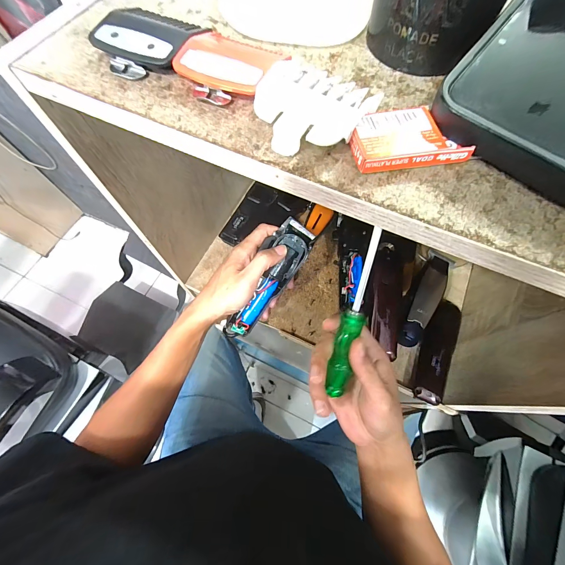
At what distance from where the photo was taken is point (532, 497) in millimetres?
609

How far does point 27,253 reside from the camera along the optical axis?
1.40 m

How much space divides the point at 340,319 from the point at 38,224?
1.63 m

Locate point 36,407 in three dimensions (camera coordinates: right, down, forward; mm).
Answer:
(-416, 211, 481)

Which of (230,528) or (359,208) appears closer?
(359,208)

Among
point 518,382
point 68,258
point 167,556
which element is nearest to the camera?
point 167,556

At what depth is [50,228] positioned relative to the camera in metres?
1.39

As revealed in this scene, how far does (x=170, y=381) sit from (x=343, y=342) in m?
0.24

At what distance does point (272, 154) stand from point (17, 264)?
6.020ft

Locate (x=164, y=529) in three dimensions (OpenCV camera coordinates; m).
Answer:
(-0.087, 0.181, 0.209)

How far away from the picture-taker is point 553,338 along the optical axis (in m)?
0.23

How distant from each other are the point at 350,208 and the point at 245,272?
22.7 centimetres

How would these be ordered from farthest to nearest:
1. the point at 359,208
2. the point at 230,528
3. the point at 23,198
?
1. the point at 23,198
2. the point at 230,528
3. the point at 359,208

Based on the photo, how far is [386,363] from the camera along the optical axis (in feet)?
0.96

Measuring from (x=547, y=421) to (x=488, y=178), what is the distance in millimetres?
956

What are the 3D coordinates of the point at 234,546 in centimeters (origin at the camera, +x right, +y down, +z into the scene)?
(-3.4, 18.8, 20.3)

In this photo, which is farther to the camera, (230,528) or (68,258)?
(68,258)

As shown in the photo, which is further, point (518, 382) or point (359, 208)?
point (518, 382)

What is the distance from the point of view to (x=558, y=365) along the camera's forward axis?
219 millimetres

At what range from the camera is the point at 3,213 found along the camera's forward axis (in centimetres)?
121.2

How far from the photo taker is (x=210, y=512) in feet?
0.76

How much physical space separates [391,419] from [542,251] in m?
0.22

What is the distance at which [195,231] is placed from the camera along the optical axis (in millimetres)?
388
